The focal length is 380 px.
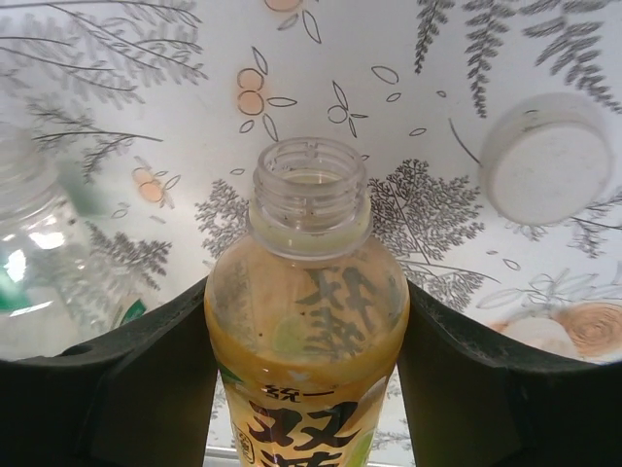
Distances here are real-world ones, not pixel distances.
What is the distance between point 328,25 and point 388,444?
256 millimetres

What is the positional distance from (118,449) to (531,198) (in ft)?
0.488

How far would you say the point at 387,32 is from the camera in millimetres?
121

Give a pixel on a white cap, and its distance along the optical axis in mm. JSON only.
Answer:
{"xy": [547, 161], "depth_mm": 136}

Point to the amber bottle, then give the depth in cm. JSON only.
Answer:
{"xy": [309, 379], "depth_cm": 9.5}

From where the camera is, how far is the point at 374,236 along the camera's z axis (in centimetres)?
15.9

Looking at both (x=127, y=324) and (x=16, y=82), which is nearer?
(x=127, y=324)

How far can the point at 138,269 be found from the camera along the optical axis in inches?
7.55

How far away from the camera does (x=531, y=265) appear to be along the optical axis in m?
0.164

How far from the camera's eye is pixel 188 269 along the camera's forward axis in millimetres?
188

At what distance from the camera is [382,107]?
0.440 feet

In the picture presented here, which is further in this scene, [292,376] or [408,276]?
[408,276]

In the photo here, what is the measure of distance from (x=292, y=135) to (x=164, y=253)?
8.9cm

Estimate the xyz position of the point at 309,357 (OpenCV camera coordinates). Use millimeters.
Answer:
(-1, 31, 93)

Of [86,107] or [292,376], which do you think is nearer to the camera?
[292,376]

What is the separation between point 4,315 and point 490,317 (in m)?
0.202

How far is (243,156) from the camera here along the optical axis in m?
0.150

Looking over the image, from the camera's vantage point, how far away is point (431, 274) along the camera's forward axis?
173mm

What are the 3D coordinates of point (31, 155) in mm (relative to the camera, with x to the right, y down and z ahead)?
(-98, -27, 131)
